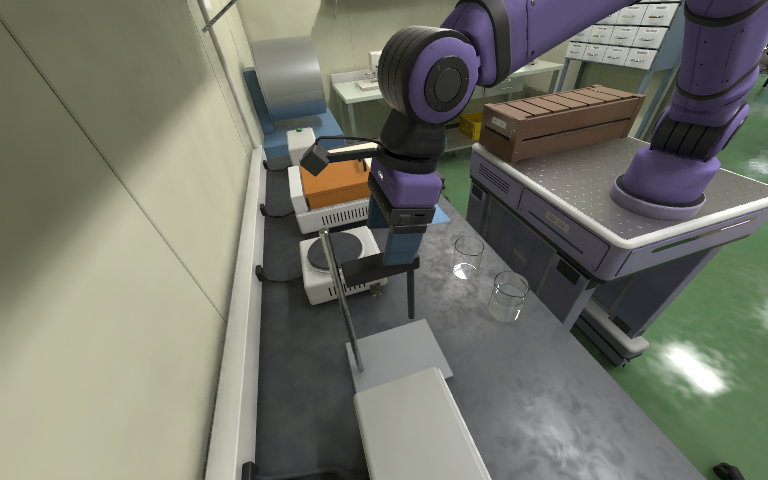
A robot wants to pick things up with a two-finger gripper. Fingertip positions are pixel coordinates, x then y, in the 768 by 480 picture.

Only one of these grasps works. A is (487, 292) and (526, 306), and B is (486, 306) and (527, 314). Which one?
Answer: A

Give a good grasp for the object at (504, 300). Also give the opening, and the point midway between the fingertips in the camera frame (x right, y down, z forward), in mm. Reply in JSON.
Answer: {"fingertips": [[487, 295], [527, 304]], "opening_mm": 79, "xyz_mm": [265, 129, 609]}

